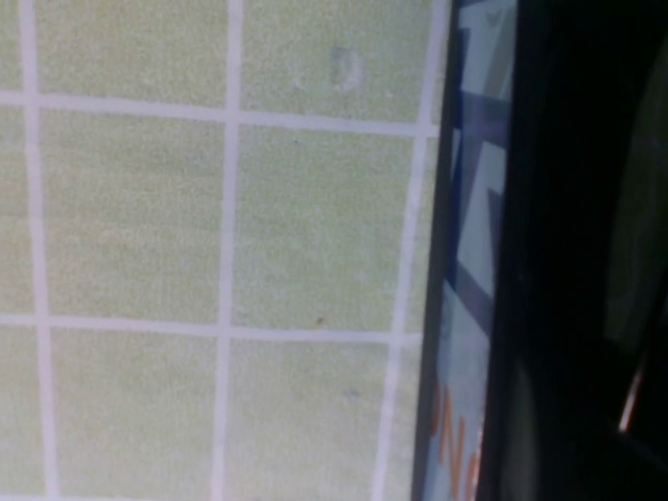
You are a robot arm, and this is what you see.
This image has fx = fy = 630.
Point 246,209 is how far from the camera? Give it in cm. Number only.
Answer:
14.3
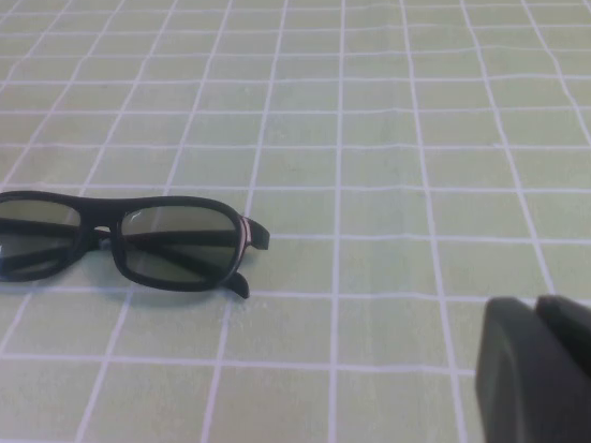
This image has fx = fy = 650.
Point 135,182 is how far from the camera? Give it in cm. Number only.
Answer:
38.9
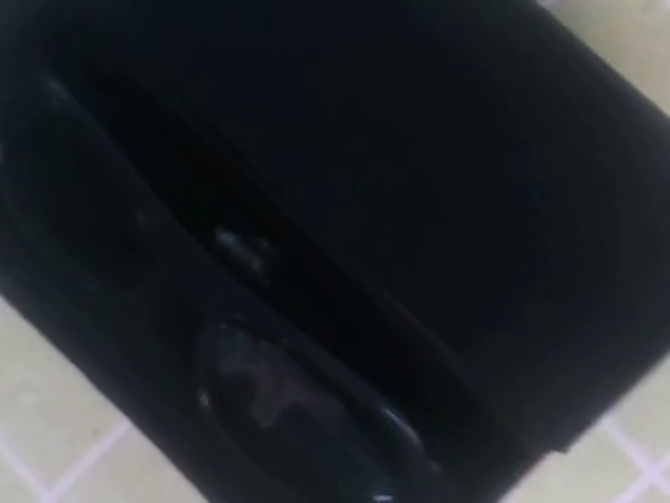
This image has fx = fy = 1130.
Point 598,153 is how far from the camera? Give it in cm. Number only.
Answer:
21.5
